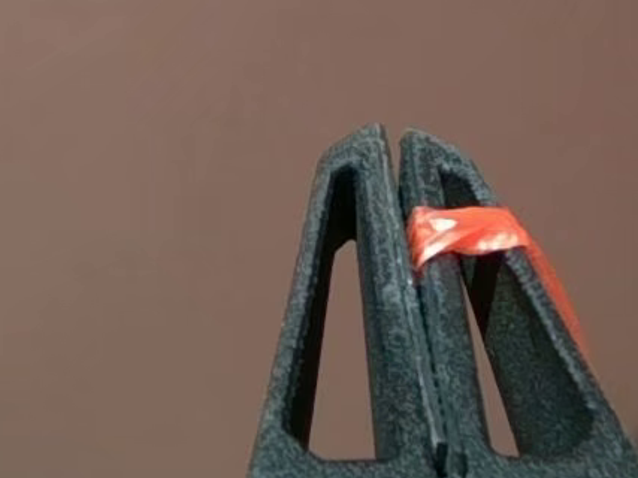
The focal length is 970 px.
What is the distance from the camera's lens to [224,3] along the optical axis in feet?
1.948

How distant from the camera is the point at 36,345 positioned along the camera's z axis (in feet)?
2.110

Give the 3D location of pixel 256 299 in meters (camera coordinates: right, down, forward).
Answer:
(-0.047, 0.044, 0.713)

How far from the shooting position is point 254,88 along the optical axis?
634 mm

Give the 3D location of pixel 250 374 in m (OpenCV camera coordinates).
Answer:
(-0.053, 0.102, 0.739)

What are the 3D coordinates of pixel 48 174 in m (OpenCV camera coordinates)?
(-0.168, -0.041, 0.591)

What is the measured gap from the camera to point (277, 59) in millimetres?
631

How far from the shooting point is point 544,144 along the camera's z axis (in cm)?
78.7

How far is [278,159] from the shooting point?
66.8 cm

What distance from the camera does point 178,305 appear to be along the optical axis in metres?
0.683

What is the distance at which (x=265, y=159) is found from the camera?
663mm

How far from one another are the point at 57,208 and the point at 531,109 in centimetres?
38.0

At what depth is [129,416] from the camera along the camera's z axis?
2.317 ft
